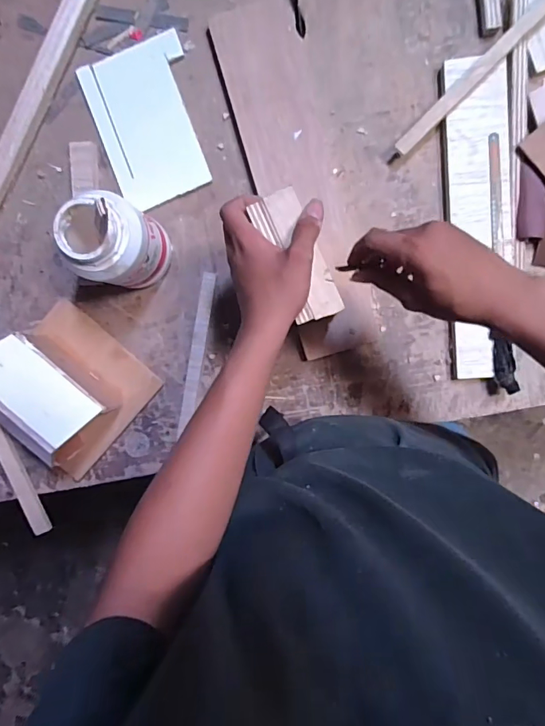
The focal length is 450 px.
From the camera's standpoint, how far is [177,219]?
60.7 centimetres

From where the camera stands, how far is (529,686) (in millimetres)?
183

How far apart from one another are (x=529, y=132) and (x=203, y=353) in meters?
0.504

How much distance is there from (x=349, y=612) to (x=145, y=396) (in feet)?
1.519

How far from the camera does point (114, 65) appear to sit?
1.943 ft

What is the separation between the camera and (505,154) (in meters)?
0.561

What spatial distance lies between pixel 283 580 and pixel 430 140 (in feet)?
1.843

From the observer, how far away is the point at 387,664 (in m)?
0.202

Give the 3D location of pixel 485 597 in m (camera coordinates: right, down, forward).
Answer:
(0.108, 0.119, 0.230)

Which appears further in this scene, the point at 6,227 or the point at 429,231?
the point at 6,227

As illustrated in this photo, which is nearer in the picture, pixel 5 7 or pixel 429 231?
pixel 429 231

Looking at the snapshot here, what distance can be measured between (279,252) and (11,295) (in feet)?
1.459

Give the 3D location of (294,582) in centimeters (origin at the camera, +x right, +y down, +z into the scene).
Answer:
(1.3, 12.9, 26.7)

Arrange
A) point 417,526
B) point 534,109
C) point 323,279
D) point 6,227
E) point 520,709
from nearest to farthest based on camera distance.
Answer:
point 520,709 → point 417,526 → point 323,279 → point 534,109 → point 6,227

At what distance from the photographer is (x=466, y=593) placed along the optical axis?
23.2cm

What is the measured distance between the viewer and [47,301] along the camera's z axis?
2.073 ft

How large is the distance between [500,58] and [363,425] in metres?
0.468

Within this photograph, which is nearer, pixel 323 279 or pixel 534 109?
pixel 323 279

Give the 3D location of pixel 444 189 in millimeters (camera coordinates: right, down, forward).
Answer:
(224, -227, 579)

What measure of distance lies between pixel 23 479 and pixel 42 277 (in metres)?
0.293

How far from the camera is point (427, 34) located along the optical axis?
568 mm

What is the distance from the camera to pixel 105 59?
592 millimetres

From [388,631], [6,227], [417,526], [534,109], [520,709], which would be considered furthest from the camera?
[6,227]
